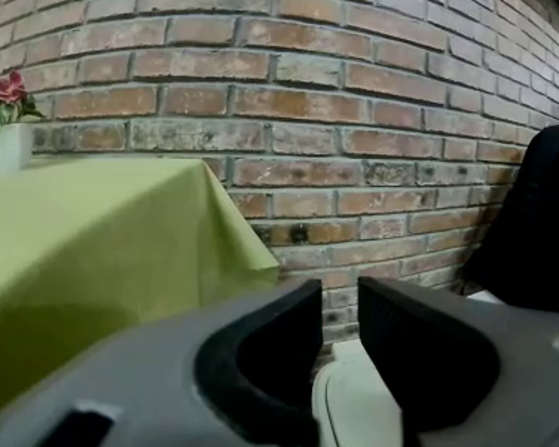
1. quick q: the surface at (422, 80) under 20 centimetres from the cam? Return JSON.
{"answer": false}
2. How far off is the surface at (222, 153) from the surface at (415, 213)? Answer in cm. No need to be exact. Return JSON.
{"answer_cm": 41}
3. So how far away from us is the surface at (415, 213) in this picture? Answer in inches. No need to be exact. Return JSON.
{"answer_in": 17}
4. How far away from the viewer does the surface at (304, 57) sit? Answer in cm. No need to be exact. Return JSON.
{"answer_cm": 30}
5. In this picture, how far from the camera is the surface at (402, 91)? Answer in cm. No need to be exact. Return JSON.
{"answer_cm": 33}
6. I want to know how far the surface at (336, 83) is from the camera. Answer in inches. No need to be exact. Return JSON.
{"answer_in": 13}
